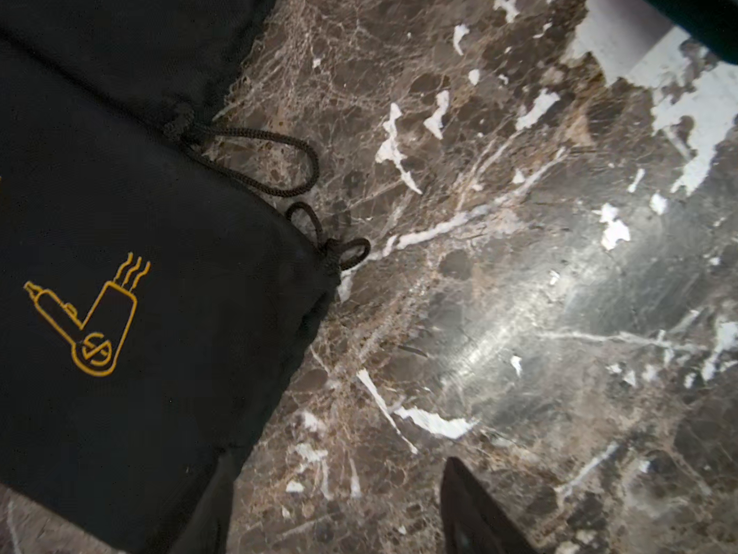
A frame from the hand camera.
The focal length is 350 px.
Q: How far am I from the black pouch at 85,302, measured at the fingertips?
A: 16.9 cm
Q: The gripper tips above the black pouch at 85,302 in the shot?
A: no
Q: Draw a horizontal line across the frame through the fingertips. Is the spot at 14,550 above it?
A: no
